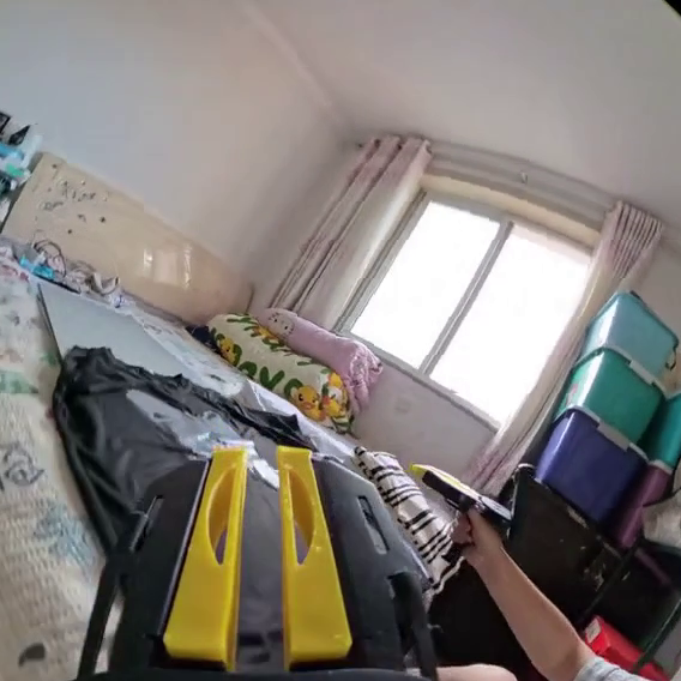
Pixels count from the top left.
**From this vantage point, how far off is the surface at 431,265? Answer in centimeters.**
It's roughly 315.1 centimeters from the lens.

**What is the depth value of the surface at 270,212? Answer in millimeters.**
I'd estimate 3274 millimeters.

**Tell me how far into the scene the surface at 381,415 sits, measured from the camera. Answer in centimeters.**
Roughly 248.7 centimeters.

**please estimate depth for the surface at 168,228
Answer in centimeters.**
Roughly 249.4 centimeters.

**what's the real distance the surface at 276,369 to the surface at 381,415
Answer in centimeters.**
My estimate is 91.2 centimeters.

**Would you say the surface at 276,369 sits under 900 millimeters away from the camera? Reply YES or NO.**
NO.

